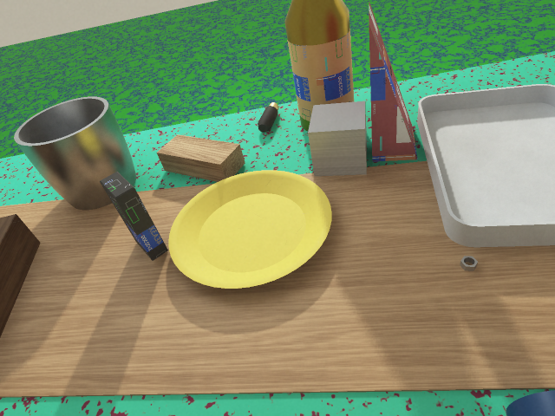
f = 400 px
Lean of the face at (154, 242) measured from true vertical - 0°
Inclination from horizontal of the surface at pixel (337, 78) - 90°
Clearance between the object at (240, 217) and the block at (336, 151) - 1.8 cm
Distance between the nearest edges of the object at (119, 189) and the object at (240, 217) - 0.5 cm
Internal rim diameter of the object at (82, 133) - 8.3 cm
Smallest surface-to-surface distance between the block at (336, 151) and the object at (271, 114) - 7.1 cm
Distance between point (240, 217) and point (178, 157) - 10.9 cm
